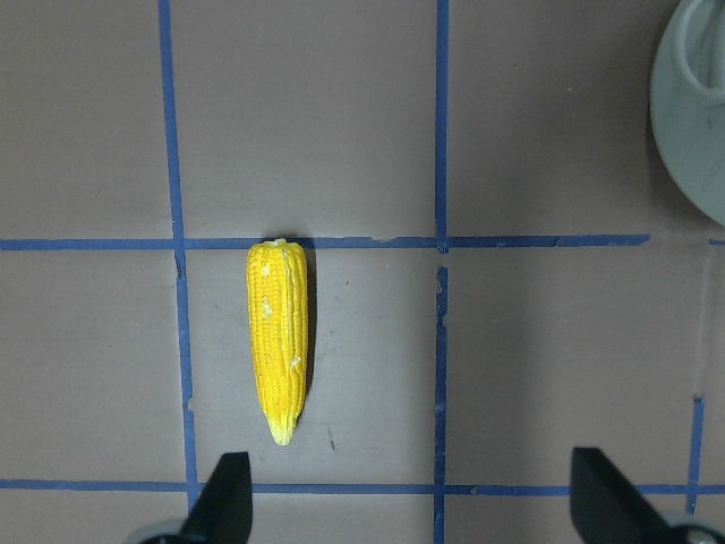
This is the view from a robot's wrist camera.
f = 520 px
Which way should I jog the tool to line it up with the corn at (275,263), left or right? left
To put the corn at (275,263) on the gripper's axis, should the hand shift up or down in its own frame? up
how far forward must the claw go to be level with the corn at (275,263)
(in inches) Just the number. 10.9
